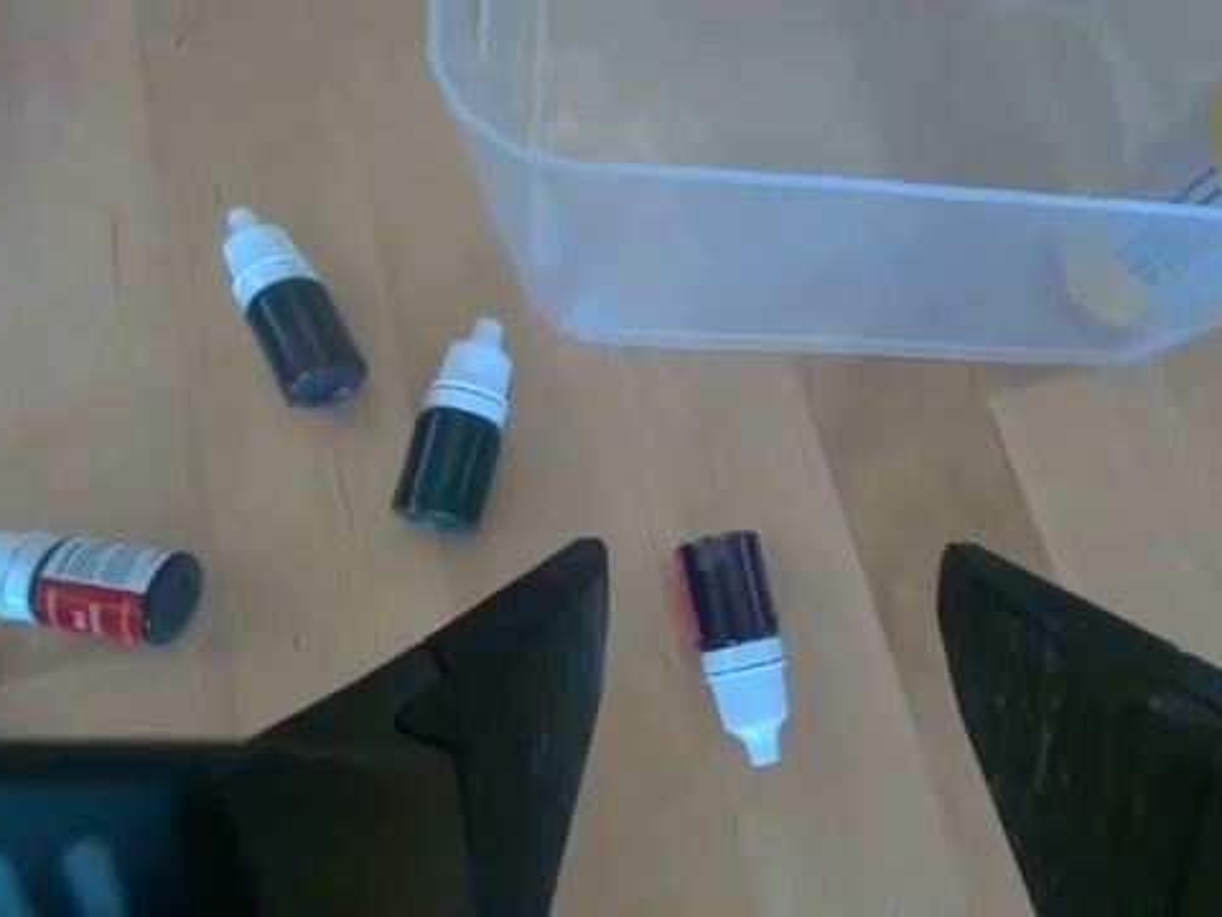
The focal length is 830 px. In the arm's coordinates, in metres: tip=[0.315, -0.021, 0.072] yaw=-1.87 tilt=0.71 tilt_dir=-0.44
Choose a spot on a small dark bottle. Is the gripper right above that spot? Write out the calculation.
Small dark bottle: pixel (731, 632)
Where the gripper would land: (710, 658)
Gap right in the picture ≈ 0.005 m
Gap up in the picture ≈ 0.005 m
Picture right, in the arm's axes = (cos(yaw), sin(yaw)) = (cos(-1.87), sin(-1.87)) = (-0.295, -0.956)
Picture up, in the arm's axes = (-sin(yaw), cos(yaw)) = (0.956, -0.295)
Move = gap right × picture right + gap up × picture up = 0.005 × (-0.295, -0.956) + 0.005 × (0.956, -0.295) = (0.003, -0.006) m
Goal = tip + move = (0.315, -0.021) + (0.003, -0.006) = (0.318, -0.027) m
Length of the move = √(0.003² + (-0.006)²) = 0.007 m
Lined up (within 0.02 m)? 0.007 < 0.02, so yes
